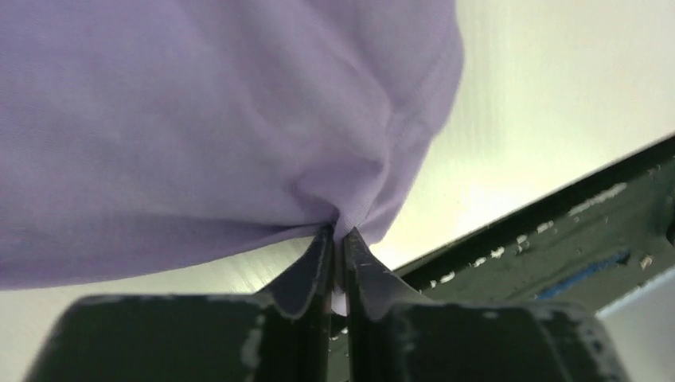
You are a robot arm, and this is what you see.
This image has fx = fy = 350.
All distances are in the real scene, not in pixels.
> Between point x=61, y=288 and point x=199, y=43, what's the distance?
~103 mm
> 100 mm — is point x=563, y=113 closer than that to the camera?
no
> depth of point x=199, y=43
~108 mm
